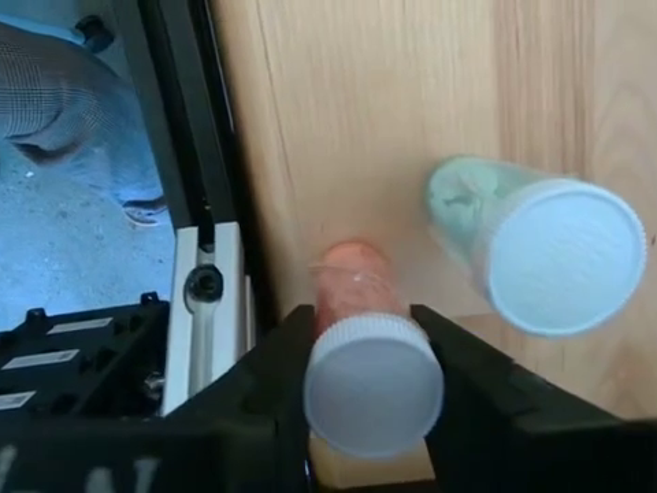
**Question:** In terms of distance to the camera, which is greater: the pink-red bottle at (362, 344) or the point at (485, 112)?
**Answer:** My answer is the point at (485, 112).

**Question:** What's the range from the camera to the point at (126, 314) (m)?
**Answer:** Its depth is about 0.316 meters.

**Question:** From where this photo was taken, how far away is the black frame rail at (184, 180) (m)?
**Answer:** The camera is 0.130 meters from the black frame rail at (184, 180).

**Question:** Which is at less depth: the point at (352, 73) or the point at (587, 217)?
**Answer:** The point at (587, 217), it seems.

**Question:** So how far away from us is the point at (288, 210) in this picture (m)?
**Answer:** Roughly 0.137 meters from the viewpoint.

**Question:** Can you measure the pink-red bottle at (362, 344) to the black frame rail at (184, 180) (m)?
**Answer:** Looks like 0.081 meters.

**Question:** So how far away from us is the point at (527, 86) in this picture (m)?
**Answer:** I'd estimate 0.122 meters.

